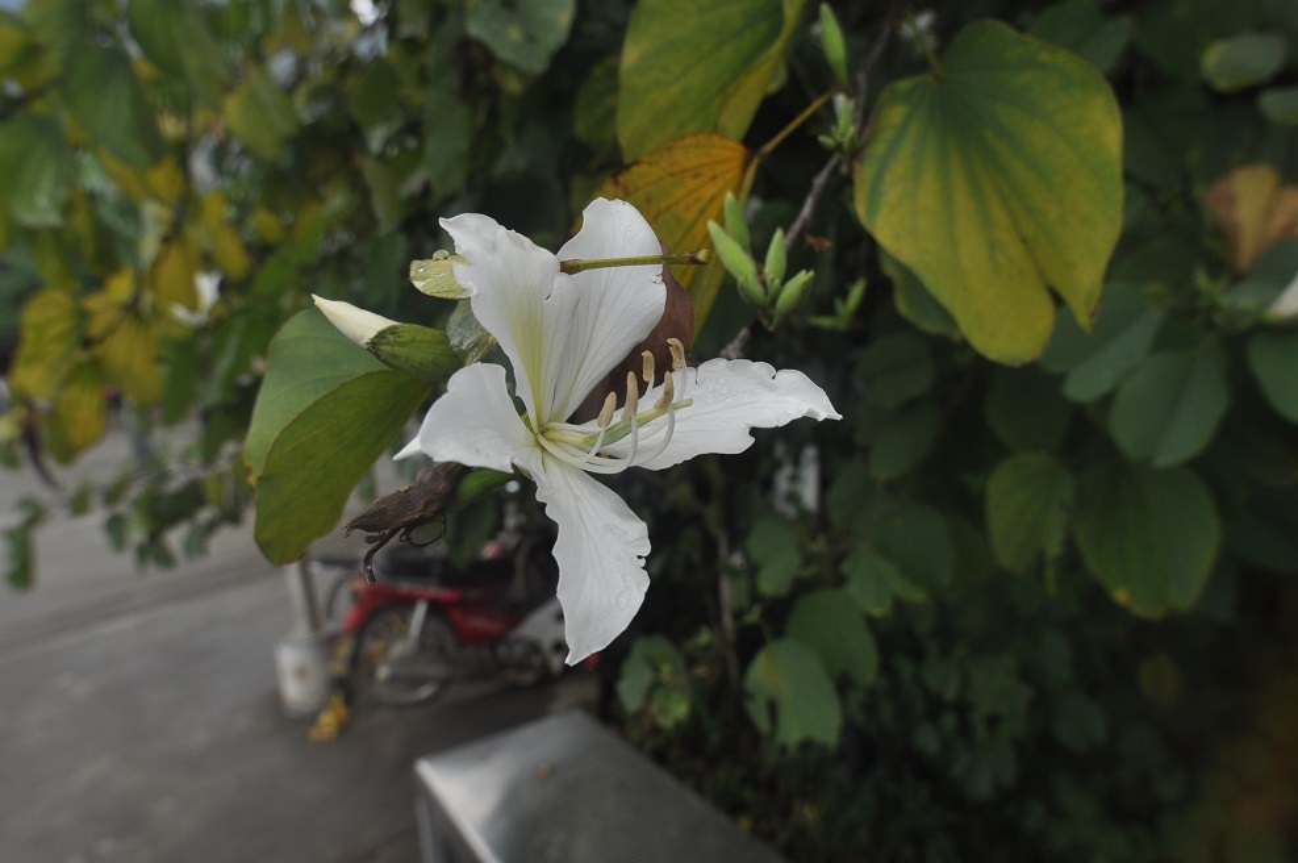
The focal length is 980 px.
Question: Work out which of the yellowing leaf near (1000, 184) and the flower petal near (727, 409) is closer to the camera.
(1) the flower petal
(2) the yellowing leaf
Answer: 1

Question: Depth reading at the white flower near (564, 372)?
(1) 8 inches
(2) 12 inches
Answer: 1

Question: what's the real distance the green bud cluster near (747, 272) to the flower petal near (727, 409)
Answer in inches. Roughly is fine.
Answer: 2 inches.

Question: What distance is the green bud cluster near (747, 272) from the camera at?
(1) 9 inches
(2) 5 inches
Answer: 1

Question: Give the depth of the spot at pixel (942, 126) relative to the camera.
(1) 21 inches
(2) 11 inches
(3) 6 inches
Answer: 2

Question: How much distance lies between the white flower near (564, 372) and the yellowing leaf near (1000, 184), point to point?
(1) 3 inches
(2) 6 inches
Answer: 2

